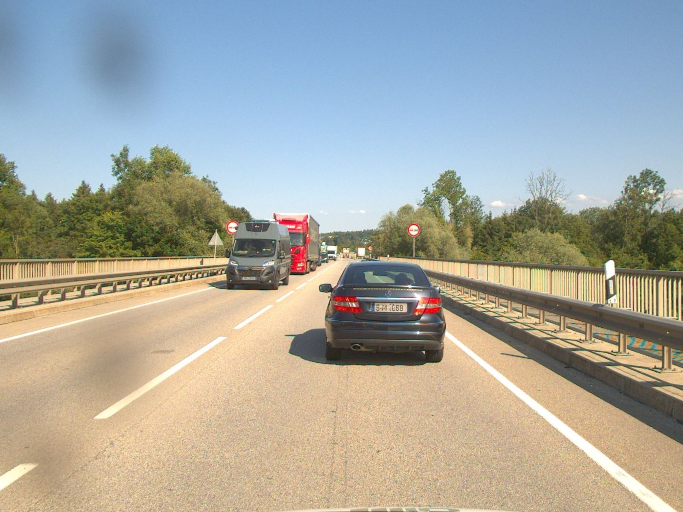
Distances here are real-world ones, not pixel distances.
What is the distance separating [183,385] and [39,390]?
1504mm

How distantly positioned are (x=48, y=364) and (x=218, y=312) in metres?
8.08

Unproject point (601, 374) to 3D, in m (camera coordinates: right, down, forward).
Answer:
(3.26, 1.42, 8.54)

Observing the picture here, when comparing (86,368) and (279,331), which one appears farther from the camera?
(279,331)

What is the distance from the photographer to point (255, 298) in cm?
2266

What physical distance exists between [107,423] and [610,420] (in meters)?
4.61

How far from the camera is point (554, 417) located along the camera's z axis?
640 cm

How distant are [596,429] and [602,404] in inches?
43.1

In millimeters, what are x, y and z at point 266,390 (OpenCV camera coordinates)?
(-840, 1437, 7780)

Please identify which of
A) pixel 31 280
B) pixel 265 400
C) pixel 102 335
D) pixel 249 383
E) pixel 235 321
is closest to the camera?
pixel 265 400

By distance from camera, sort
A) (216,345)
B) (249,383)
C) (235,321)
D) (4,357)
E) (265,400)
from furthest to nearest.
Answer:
1. (235,321)
2. (216,345)
3. (4,357)
4. (249,383)
5. (265,400)

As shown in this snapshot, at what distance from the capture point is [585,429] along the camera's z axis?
6014 mm

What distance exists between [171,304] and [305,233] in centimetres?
2739

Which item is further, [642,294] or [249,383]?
[642,294]

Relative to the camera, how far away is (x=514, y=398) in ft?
23.7

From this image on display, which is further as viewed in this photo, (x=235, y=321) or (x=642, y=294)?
(x=235, y=321)

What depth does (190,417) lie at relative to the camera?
646 centimetres

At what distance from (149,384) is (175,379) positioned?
0.41 metres

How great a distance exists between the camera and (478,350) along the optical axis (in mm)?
10917

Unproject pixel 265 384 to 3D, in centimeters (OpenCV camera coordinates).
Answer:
(-88, 143, 808)

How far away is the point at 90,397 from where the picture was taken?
7.35 m

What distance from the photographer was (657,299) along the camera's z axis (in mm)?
10757

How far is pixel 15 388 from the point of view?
25.2 feet
